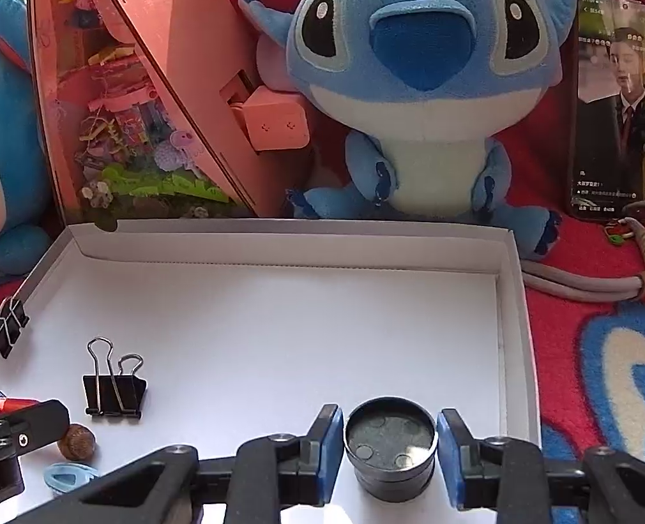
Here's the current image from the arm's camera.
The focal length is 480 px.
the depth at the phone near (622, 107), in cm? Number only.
26.2
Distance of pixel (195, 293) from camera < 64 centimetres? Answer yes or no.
Yes
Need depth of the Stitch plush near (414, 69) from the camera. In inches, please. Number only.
8.0
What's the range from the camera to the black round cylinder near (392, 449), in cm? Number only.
14.5
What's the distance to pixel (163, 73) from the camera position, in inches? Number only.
9.2
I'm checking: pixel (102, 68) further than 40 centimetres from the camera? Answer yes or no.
No
